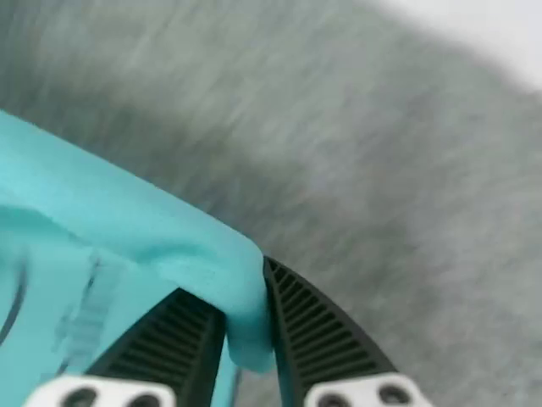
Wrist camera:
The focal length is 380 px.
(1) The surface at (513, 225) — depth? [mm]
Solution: around 227 millimeters
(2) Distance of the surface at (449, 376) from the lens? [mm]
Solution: around 201 millimeters
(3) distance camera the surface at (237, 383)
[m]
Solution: around 0.177 meters
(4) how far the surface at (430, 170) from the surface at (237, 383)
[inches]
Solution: around 6.0 inches
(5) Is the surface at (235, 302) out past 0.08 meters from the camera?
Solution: yes
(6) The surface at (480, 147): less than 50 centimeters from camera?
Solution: yes
